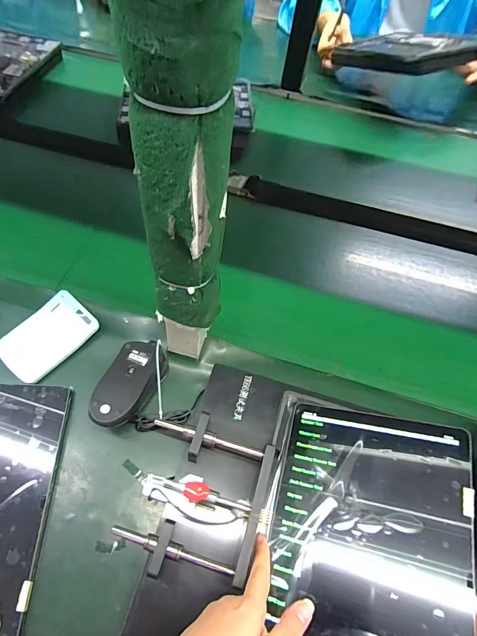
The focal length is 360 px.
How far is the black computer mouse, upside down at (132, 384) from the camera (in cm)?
42.1
